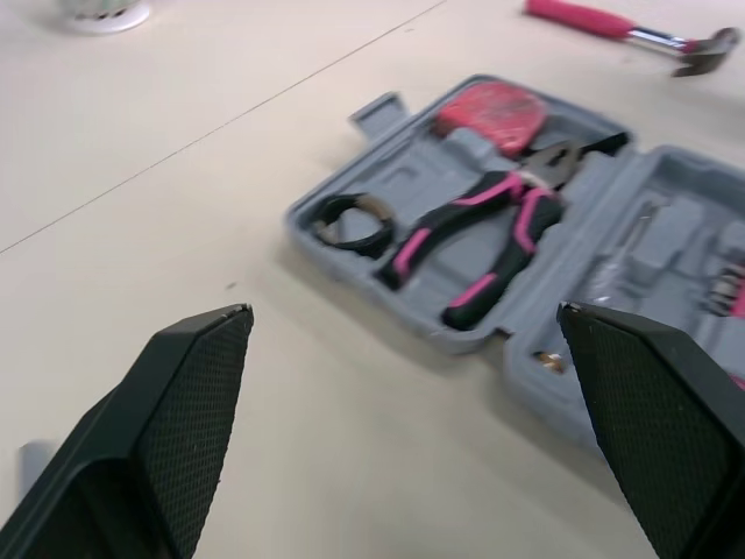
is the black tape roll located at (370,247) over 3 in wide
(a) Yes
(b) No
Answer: b
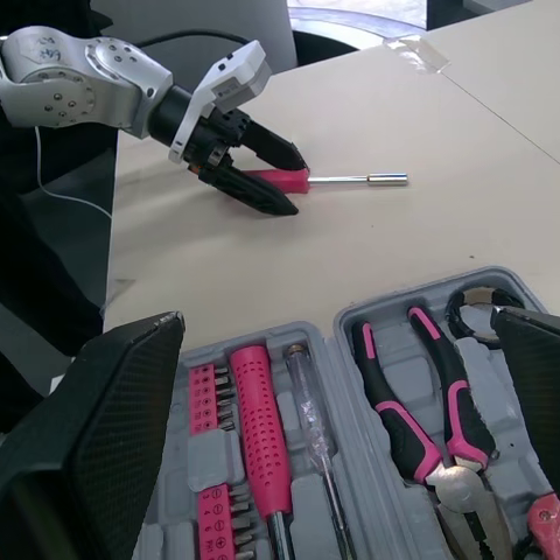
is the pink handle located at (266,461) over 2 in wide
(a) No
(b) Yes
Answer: a
